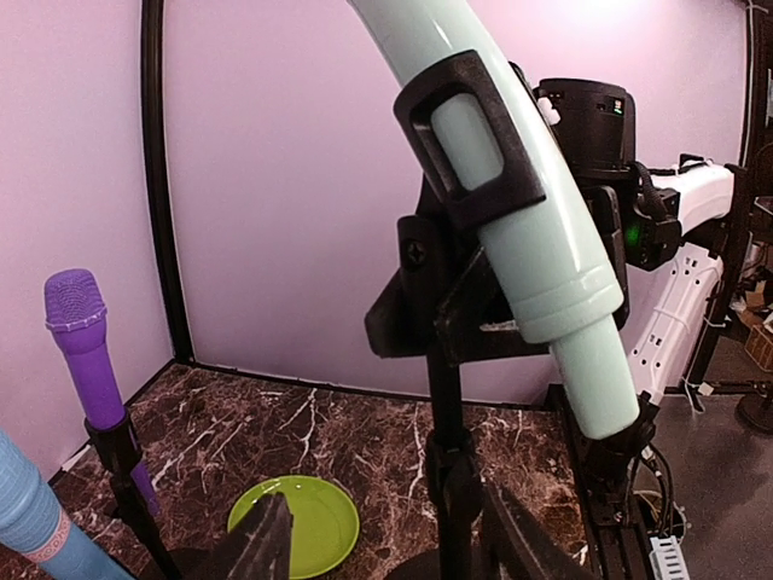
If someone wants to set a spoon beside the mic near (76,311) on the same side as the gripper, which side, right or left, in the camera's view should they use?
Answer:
Right
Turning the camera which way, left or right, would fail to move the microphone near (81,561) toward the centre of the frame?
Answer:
Right
